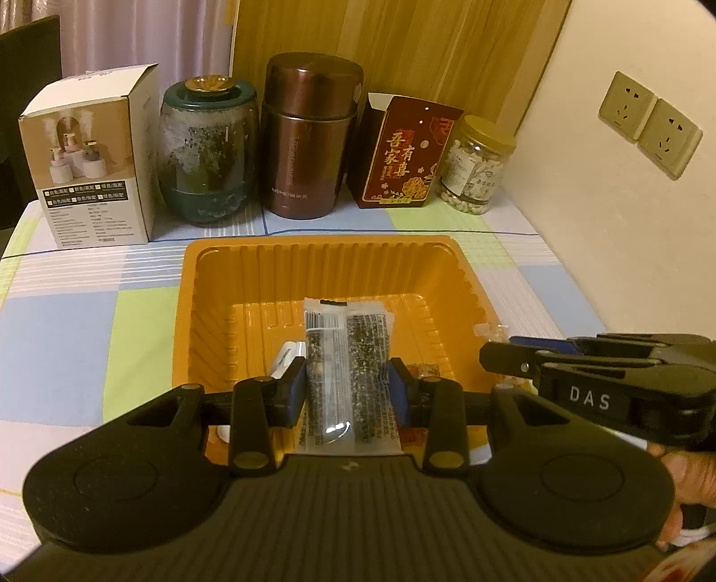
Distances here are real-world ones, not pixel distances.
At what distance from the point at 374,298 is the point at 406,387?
0.837ft

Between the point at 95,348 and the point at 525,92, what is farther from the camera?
the point at 525,92

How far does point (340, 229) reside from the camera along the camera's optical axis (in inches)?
16.75

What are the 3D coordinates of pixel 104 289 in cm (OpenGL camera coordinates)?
(-26.1, -0.7, -28.8)

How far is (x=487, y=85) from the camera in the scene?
0.446 meters

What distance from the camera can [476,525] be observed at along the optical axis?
4.2 centimetres

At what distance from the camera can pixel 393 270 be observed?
34.8 cm

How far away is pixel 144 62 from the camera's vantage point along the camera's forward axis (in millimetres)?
832

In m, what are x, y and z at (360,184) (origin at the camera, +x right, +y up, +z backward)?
(0.015, 0.135, -0.442)

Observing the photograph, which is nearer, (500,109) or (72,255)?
(72,255)

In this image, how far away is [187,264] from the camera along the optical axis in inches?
10.29

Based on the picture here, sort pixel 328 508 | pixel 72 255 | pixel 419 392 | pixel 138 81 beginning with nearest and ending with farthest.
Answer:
pixel 328 508 < pixel 419 392 < pixel 138 81 < pixel 72 255

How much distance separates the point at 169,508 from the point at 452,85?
1.833 ft

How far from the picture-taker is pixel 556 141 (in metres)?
0.462

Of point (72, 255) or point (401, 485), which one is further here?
point (72, 255)

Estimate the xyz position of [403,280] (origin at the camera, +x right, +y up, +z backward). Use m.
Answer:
(0.059, 0.003, -0.359)

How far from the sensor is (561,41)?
380mm

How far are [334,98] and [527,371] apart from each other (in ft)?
1.038

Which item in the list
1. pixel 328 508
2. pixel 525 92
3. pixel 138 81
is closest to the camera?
pixel 328 508

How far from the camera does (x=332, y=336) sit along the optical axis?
15.4cm

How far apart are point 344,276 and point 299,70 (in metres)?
0.221

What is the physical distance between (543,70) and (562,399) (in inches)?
23.44

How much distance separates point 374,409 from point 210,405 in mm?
73
